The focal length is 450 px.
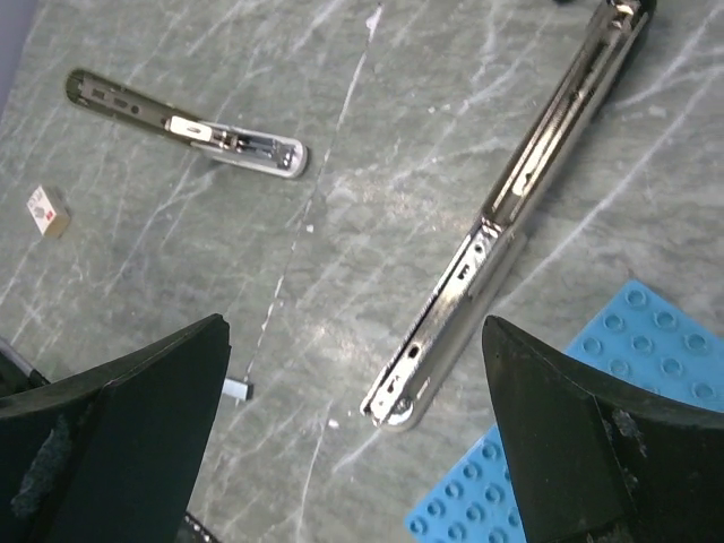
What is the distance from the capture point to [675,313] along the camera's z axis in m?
0.21

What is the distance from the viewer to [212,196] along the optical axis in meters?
0.39

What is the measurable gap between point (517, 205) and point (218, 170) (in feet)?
0.85

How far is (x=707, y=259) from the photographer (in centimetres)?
22.6

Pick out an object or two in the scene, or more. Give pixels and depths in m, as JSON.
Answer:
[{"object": "long bar", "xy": [505, 225], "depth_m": 0.248}, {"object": "stapler", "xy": [187, 126], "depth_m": 0.346}]

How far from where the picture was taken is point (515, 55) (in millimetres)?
280

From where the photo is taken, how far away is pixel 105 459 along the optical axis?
81mm

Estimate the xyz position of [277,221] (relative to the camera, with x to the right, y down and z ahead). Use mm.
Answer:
(-73, -38, 351)

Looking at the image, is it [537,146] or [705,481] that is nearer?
[705,481]

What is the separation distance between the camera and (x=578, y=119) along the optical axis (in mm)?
238

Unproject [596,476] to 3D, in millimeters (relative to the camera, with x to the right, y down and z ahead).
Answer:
(37, 34, 73)

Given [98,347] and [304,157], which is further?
[98,347]

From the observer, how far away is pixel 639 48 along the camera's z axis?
0.792 ft

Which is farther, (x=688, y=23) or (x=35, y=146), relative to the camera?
(x=35, y=146)

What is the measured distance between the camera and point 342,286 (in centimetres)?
31.9

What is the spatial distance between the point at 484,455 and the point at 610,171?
17.5 cm

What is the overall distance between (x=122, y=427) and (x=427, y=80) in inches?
11.25

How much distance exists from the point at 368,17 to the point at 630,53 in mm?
186
